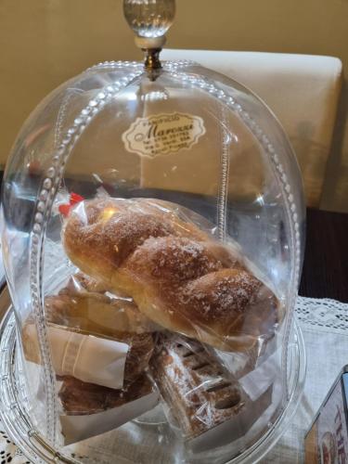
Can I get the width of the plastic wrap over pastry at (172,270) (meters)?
Roughly 0.078 meters.
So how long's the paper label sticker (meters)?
Roughly 0.056 meters.
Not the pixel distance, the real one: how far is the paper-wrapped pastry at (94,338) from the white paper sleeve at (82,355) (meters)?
~0.015 meters
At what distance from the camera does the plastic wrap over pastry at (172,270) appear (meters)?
Roughly 0.483 meters.
